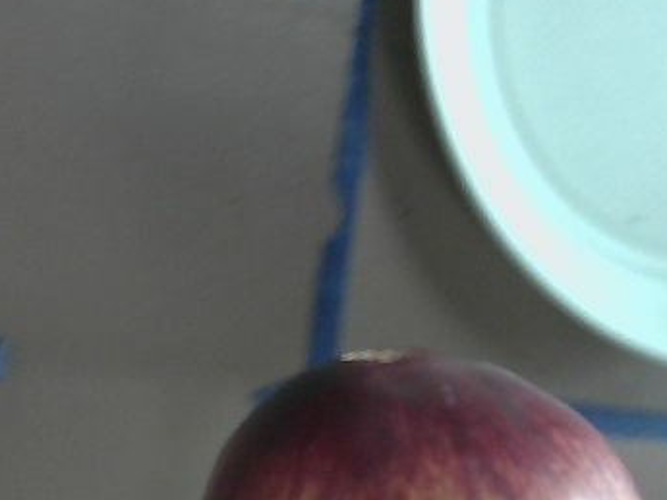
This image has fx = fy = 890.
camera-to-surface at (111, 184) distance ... 25.9 cm
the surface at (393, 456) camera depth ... 13.2 cm
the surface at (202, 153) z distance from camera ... 26.6 cm
